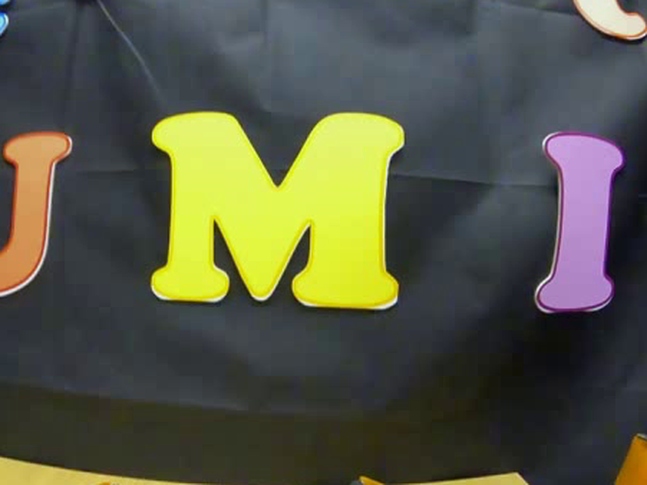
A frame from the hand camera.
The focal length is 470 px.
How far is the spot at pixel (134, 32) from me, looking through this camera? 403 mm
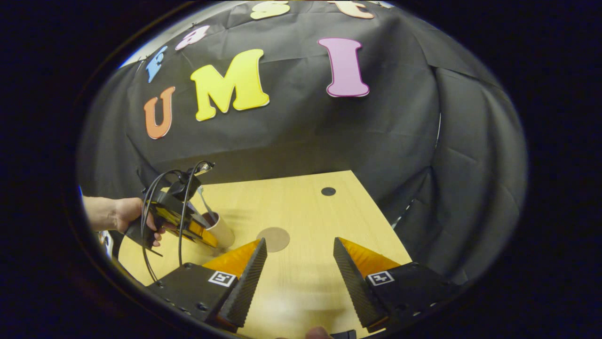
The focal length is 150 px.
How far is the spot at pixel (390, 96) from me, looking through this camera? 449 mm
